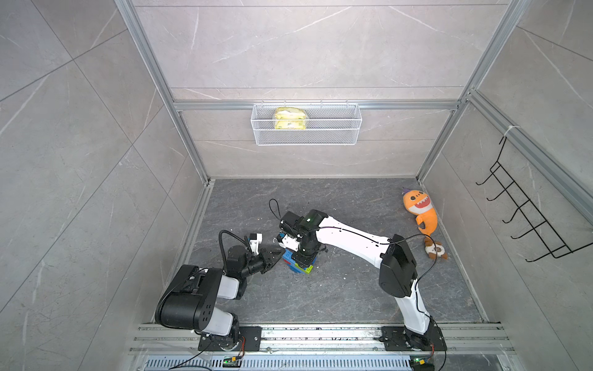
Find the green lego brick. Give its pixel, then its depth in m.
(307, 270), 0.833 m
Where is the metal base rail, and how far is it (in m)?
(258, 347), 0.731 m
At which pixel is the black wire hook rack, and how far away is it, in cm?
(497, 170), 77.3 cm
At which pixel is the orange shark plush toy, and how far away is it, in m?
(418, 202), 1.019 m
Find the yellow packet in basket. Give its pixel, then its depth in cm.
(281, 113), 88.1 cm
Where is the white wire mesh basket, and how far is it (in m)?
(271, 124), 0.907 m
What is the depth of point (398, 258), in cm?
55.3
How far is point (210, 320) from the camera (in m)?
0.48
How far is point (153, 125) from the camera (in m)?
0.84
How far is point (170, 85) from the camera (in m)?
0.89
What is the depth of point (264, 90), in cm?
90.5
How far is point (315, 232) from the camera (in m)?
0.60
